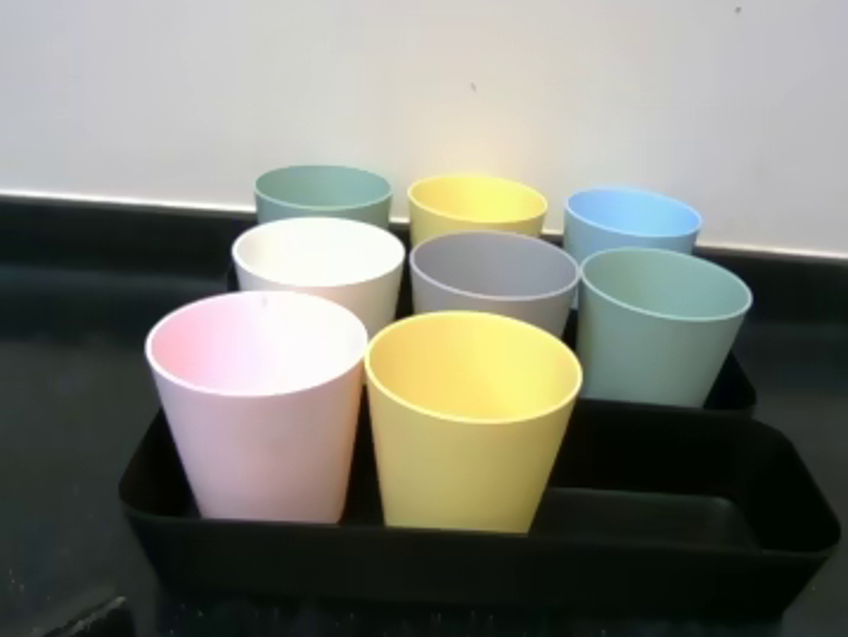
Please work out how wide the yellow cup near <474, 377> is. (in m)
Looks like 0.064 metres.
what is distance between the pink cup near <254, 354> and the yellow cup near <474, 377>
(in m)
Just about 0.088 metres.
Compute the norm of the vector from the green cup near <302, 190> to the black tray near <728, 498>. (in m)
I get 0.279 metres.
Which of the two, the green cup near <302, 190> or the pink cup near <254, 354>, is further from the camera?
The farther one is the green cup.
